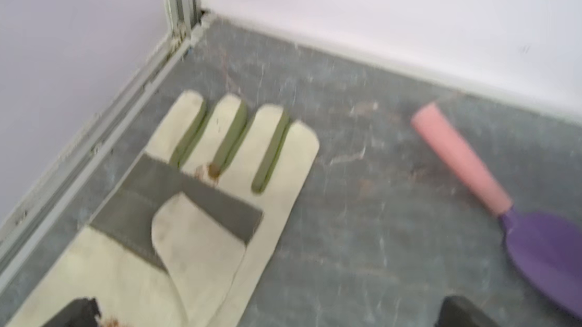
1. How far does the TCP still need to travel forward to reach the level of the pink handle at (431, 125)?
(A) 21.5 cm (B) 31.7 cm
(A) 21.5 cm
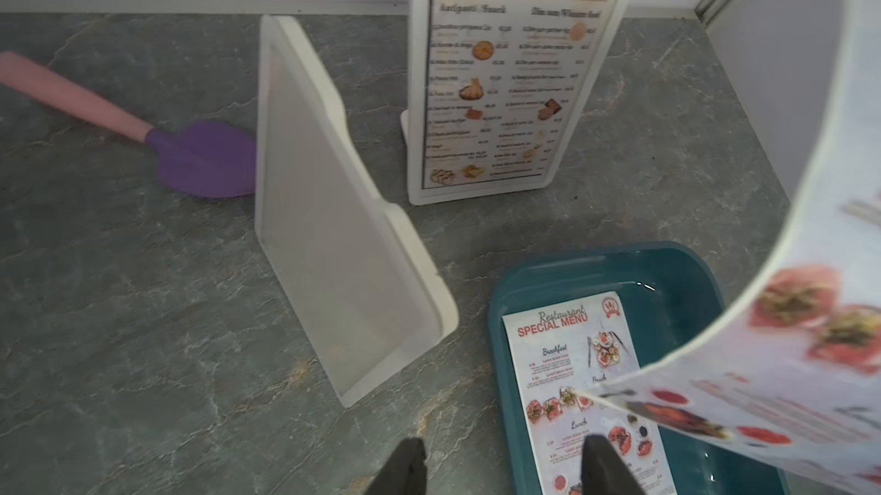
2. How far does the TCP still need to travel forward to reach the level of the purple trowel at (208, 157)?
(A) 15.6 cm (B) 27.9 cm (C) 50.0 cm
(B) 27.9 cm
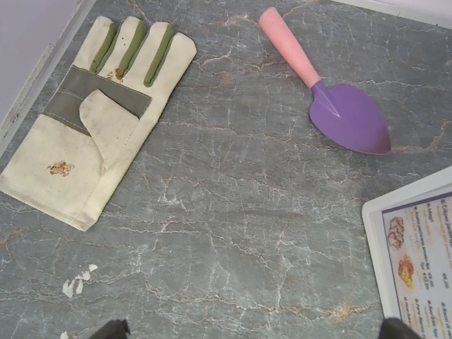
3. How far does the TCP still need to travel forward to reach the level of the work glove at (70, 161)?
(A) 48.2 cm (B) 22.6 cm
(B) 22.6 cm
